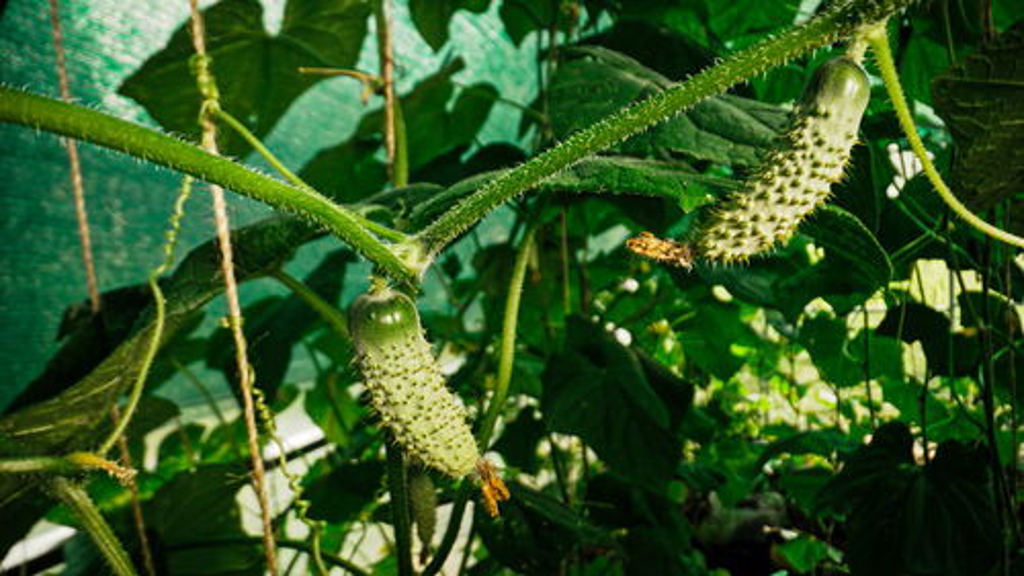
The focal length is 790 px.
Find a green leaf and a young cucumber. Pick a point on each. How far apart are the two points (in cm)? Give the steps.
Green leaf: at (676, 134), depth ~ 32.0 cm
Young cucumber: at (791, 169), depth ~ 22.1 cm
Difference across the image ~ 3.1 cm
Depth difference = 32.0 - 22.1 = 9.9 cm
Distance = sqrt(difference across the image**2 + depth difference**2) = sqrt(3.1**2 + 9.9**2) = 10.4 cm
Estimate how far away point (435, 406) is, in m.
0.252
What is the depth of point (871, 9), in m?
0.221
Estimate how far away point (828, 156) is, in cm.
22.2
